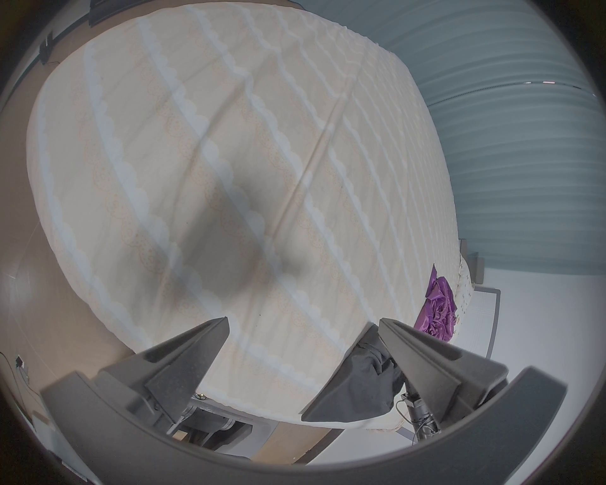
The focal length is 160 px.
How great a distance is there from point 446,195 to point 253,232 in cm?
103.3

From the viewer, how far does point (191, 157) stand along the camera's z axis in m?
0.112

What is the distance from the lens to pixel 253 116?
139 mm

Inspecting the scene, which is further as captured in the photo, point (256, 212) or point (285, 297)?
point (285, 297)

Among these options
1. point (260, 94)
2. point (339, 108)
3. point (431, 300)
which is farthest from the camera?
point (431, 300)

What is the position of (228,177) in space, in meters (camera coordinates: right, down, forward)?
(-0.065, -0.057, 0.133)

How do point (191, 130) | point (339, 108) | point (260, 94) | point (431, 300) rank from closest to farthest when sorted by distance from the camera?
1. point (191, 130)
2. point (260, 94)
3. point (339, 108)
4. point (431, 300)

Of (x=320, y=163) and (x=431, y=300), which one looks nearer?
(x=320, y=163)

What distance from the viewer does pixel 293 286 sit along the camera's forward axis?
0.580 ft

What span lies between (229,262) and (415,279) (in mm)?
469

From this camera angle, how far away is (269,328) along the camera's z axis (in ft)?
0.530

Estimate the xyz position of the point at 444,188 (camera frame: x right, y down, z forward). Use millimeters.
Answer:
(767, -286, 678)

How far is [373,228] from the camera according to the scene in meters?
0.259

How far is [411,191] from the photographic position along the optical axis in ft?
1.181

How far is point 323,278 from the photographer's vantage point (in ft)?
0.659

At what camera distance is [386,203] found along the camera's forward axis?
0.282m

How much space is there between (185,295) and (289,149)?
17.7cm

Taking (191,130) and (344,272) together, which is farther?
(344,272)

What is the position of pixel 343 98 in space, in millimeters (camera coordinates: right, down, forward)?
(68, -236, 211)

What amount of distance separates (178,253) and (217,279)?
0.130ft

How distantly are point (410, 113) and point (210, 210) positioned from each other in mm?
698

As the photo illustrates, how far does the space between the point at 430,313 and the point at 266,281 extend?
581 mm

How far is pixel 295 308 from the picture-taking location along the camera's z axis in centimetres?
18.0
